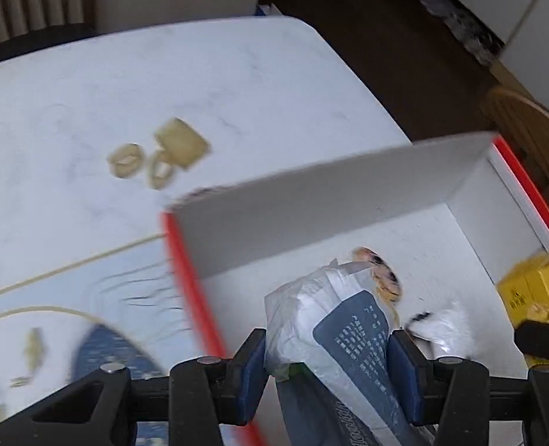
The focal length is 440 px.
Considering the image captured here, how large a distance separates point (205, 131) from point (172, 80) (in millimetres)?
87

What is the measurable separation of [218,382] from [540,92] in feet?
6.86

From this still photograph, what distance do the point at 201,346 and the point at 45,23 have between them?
1050 millimetres

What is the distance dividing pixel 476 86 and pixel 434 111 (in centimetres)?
38.3

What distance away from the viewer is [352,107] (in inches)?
18.87

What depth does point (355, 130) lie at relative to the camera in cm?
46.3

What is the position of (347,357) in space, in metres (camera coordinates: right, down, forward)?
(0.020, 0.038, 0.118)

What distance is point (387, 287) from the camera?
1.103 feet

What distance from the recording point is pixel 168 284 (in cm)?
34.2

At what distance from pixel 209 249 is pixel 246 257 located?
0.147ft

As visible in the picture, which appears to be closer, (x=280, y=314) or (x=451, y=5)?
(x=280, y=314)

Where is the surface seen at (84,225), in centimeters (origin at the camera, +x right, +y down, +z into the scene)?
(-16.6, 0.1, 35.7)

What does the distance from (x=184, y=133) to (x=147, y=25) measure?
1.03 meters

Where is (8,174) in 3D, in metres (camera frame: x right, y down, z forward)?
(-0.262, -0.048, 0.369)

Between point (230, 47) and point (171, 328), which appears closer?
point (171, 328)

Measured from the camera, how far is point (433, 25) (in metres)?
2.08

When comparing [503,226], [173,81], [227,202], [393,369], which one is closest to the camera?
[393,369]

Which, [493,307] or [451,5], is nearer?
[493,307]

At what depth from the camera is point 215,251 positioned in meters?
0.32

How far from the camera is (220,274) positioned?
0.35 m

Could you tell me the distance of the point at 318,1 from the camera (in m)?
2.00

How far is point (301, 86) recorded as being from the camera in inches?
19.09

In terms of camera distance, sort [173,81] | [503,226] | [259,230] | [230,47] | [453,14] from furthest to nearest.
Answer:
[453,14] → [230,47] → [173,81] → [503,226] → [259,230]
